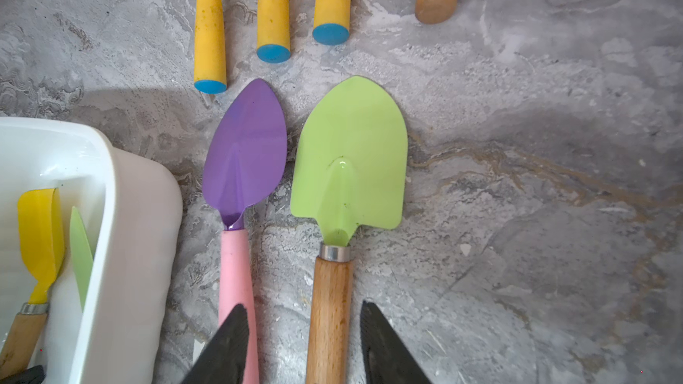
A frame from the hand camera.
To point directly at the green shovel at pixel column 348, row 182, which way does the arm need to shift in the wrist camera view, upward or downward?

Up from the camera's view.

Within 30 millimetres, is the end effector aimed at the pink handle?

No.

After a 200 millimetres push forward along its pointing axis, is the end effector still shy of the green shovel at pixel column 348, row 182?

No.

Is it a move to the right to line the TCP up with the yellow shovel at pixel column 40, row 214?

No.

How far does the arm still need to advance before the fingertips are even with the pink handle (mm)?

51 millimetres more.

How far does the green shovel at pixel column 348, row 182 sit to either side of the jaws (mm)?

From here, 24 millimetres to the right.

